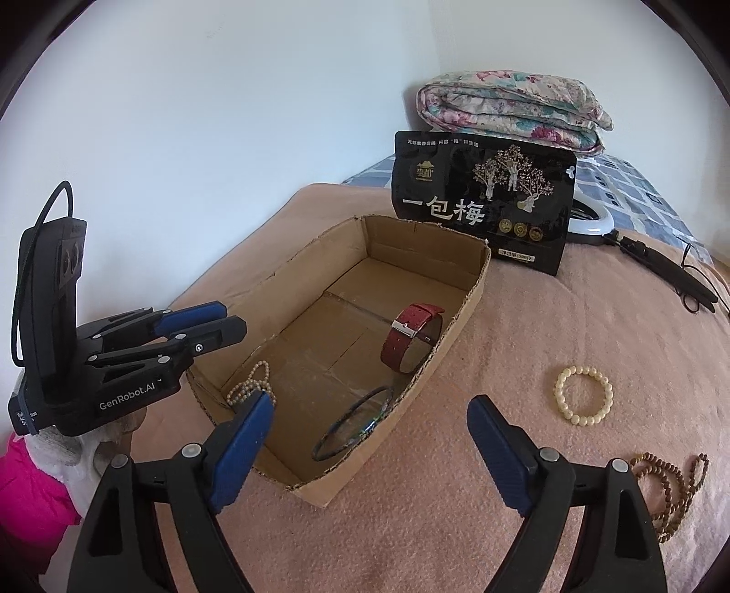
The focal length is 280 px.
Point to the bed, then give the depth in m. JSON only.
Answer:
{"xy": [525, 342], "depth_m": 0.229}

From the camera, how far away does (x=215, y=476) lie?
61 mm

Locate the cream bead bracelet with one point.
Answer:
[583, 396]

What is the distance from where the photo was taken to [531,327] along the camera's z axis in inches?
9.44

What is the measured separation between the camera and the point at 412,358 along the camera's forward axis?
0.230 m

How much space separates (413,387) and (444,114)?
1.053m

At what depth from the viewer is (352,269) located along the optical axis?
1.111ft

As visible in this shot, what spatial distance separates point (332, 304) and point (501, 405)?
0.654 feet

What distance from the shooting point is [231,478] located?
68 mm

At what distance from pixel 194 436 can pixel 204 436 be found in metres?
0.014

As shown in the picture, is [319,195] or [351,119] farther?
[351,119]

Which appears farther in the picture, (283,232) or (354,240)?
(283,232)

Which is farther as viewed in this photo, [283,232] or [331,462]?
[283,232]

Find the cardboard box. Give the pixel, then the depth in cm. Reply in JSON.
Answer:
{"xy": [461, 314], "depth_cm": 19.7}

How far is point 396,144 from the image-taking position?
325mm

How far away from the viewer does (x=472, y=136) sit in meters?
0.262

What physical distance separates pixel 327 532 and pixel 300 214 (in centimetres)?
51.3

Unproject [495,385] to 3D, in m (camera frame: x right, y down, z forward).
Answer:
(0.104, 0.056, 0.207)

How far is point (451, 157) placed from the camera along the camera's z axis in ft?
0.963

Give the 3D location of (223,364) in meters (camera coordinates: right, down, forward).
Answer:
(-0.137, 0.045, 0.242)
